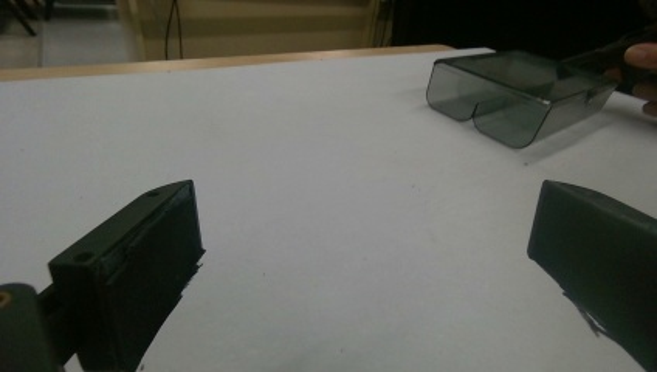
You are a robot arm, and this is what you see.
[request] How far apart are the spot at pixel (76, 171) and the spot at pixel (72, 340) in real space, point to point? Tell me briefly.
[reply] The distance is about 194mm.
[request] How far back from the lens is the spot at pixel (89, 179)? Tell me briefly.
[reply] Somewhere near 205mm.
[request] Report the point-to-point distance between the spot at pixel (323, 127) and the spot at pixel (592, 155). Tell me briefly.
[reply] About 266mm, straight-line.
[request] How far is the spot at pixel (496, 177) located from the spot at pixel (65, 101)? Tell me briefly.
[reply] It's about 362mm.
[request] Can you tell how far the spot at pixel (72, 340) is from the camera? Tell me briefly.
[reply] It's roughly 57mm from the lens.
